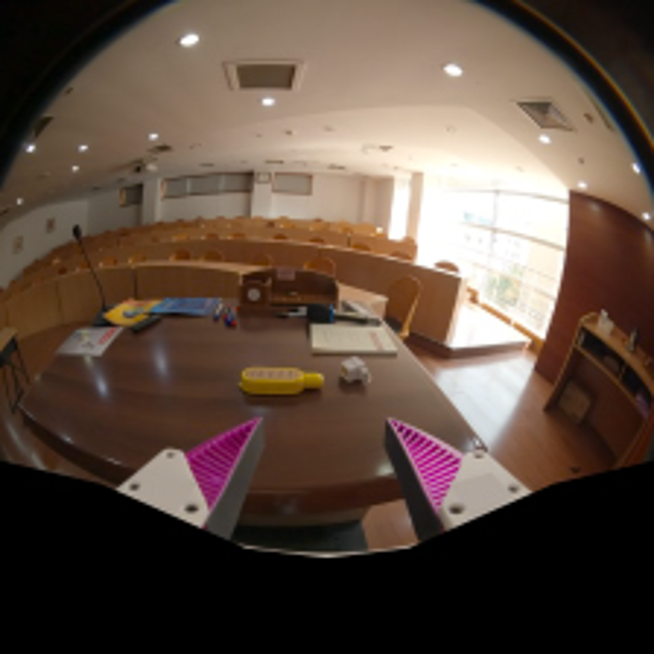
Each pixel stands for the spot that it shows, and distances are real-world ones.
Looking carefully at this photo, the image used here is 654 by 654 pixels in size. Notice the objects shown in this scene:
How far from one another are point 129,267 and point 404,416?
3468 mm

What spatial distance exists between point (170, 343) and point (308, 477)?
1.939ft

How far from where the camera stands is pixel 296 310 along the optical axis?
3.230ft

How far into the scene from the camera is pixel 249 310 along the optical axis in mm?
979

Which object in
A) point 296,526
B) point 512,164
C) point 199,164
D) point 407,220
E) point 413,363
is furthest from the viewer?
point 407,220

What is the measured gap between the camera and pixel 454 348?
272.5 cm

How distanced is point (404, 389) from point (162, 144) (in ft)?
13.789

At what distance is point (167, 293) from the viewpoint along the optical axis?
8.351ft

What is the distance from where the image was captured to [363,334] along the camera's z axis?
841mm

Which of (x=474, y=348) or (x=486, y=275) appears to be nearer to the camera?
(x=474, y=348)

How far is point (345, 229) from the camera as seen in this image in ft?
17.274

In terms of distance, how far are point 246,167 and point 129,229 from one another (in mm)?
3600

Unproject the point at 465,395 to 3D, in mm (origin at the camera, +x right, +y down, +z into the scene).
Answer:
(1333, 670, 2140)

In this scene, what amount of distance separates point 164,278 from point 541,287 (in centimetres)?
544.2

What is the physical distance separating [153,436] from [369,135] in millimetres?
3731

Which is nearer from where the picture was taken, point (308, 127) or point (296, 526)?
point (296, 526)

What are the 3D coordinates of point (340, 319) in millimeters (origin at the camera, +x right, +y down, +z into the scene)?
(46, -23, 924)

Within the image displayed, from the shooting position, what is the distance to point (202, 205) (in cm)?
631.2

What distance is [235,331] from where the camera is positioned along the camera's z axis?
80.2 centimetres

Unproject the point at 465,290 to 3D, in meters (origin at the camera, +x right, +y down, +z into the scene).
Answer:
(1.608, -0.414, 2.645)

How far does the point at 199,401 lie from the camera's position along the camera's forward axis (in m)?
0.481

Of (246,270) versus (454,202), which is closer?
(246,270)

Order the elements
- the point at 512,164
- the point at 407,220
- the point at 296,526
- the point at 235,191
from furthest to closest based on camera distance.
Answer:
1. the point at 235,191
2. the point at 407,220
3. the point at 512,164
4. the point at 296,526
